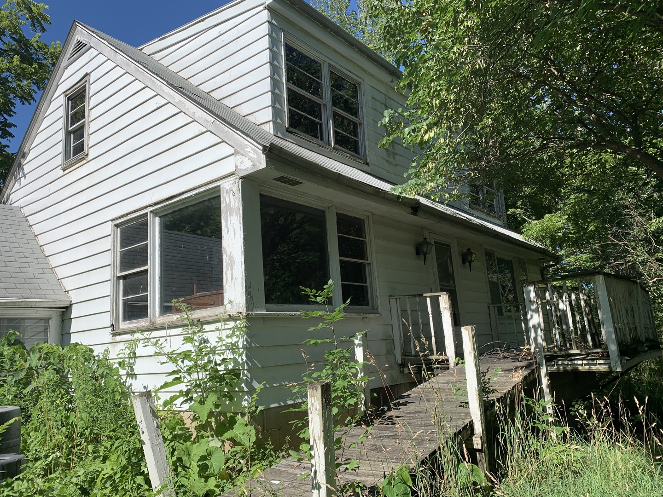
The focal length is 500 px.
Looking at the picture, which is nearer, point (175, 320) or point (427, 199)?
point (175, 320)

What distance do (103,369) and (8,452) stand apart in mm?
2016

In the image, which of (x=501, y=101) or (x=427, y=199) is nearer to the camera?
(x=501, y=101)

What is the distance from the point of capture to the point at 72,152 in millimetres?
9008

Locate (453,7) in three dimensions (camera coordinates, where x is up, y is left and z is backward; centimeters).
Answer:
(305, -154, -629)

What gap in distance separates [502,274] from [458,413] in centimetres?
823

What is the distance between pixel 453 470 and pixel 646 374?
1299cm

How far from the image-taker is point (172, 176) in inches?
266

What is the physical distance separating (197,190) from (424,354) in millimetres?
3815

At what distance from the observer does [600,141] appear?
820cm

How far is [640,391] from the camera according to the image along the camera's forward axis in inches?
448

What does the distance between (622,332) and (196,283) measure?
625 cm

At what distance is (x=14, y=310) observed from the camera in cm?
757

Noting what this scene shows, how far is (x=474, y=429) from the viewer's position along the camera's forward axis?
469 cm

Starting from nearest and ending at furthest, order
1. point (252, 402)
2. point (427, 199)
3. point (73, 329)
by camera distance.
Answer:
point (252, 402)
point (73, 329)
point (427, 199)

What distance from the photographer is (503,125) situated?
8664 millimetres

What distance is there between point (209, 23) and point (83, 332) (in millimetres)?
5556

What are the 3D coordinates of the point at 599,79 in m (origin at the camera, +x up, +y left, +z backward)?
(2.80, -4.43, -8.24)

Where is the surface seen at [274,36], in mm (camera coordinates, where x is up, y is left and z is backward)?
(3289, 880, -7711)

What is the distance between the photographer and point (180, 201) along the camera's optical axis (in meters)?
6.59

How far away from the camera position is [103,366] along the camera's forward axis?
6.54m

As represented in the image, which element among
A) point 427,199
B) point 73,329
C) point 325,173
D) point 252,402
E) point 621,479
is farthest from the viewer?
point 427,199

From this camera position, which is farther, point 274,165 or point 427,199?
point 427,199
